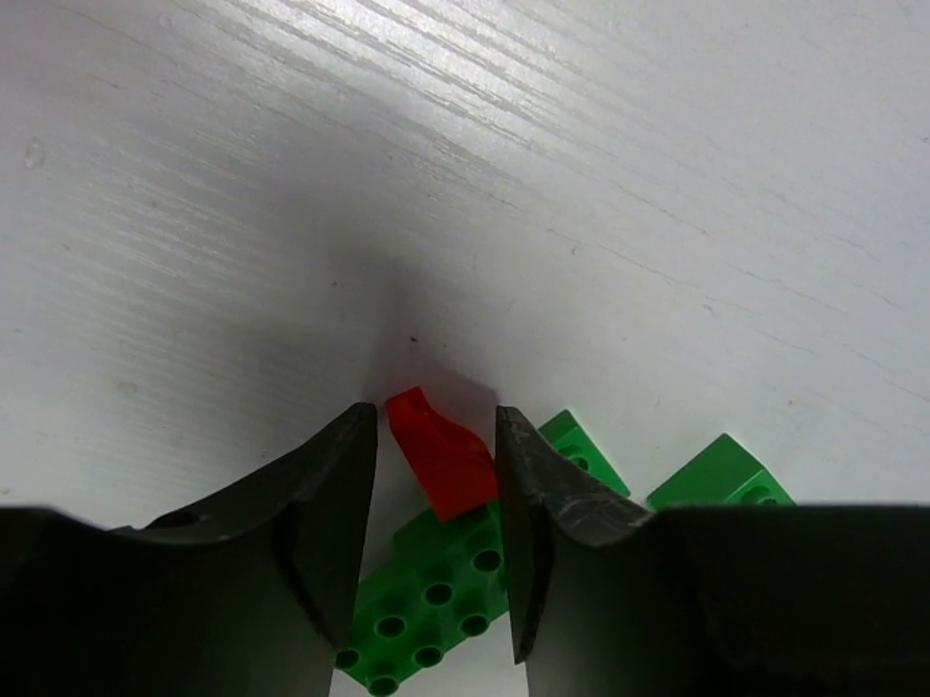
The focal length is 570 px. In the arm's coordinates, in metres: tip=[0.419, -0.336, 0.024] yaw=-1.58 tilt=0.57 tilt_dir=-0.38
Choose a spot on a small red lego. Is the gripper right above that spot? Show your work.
Small red lego: at (451, 461)
Spot straight below the gripper: (433, 418)
Gap right in the image: about 0.003 m
Gap up in the image: about -0.008 m
Image right, in the arm's axes = (cos(yaw), sin(yaw)) = (cos(-1.58), sin(-1.58)) = (-0.009, -1.000)
Image up, in the arm's axes = (-sin(yaw), cos(yaw)) = (1.000, -0.009)
Move = gap right * image right + gap up * image up = 0.003 * (-0.009, -1.000) + (-0.008) * (1.000, -0.009) = (-0.008, -0.003) m
Goal = tip + move = (0.419, -0.336) + (-0.008, -0.003) = (0.411, -0.339) m
Distance to move = sqrt((-0.008)^2 + (-0.003)^2) = 0.009 m
Lined up (within 0.02 m)? 0.009 < 0.02, so yes
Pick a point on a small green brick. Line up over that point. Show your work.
Small green brick: at (724, 475)
Spot straight below the gripper: (433, 418)
Gap right in the image: about 0.083 m
Gap up in the image: about -0.023 m
Image right, in the arm's axes = (cos(yaw), sin(yaw)) = (cos(-1.58), sin(-1.58)) = (-0.009, -1.000)
Image up, in the arm's axes = (-sin(yaw), cos(yaw)) = (1.000, -0.009)
Move = gap right * image right + gap up * image up = 0.083 * (-0.009, -1.000) + (-0.023) * (1.000, -0.009) = (-0.024, -0.083) m
Goal = tip + move = (0.419, -0.336) + (-0.024, -0.083) = (0.395, -0.419) m
Distance to move = sqrt((-0.024)^2 + (-0.083)^2) = 0.086 m
Already lined up (within 0.02 m)? 0.086 >= 0.02, so no
